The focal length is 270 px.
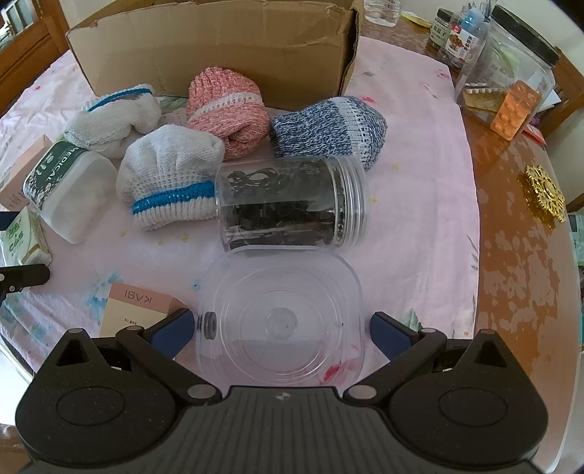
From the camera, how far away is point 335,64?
158 mm

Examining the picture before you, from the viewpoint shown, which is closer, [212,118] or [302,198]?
[302,198]

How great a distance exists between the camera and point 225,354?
141mm

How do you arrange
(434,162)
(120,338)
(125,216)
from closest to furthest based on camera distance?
(120,338) → (125,216) → (434,162)

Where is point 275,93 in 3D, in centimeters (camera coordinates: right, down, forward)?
(-0.6, -12.9, 19.7)

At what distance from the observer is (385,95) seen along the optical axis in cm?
23.1

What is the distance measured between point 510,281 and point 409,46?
0.375 metres

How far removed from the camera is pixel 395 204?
0.180m

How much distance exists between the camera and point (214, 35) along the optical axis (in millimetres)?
150

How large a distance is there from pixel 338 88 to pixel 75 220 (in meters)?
0.217

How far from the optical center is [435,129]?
215 mm

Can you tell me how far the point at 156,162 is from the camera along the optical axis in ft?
0.485

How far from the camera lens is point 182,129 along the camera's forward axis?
145mm

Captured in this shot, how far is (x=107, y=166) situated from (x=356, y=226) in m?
0.170

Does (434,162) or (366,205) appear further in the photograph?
(434,162)

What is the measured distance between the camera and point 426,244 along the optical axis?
16.8 cm

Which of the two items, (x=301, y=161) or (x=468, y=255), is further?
(x=468, y=255)

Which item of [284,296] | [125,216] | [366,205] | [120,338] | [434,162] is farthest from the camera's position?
[434,162]

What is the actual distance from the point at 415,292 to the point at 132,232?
0.633 feet

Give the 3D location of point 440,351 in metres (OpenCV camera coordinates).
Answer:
(0.052, 0.034, 0.075)

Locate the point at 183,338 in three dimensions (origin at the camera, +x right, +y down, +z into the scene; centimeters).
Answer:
(-4.6, 4.1, 11.5)

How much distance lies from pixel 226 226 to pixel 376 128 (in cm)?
11.3

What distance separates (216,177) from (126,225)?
0.088m
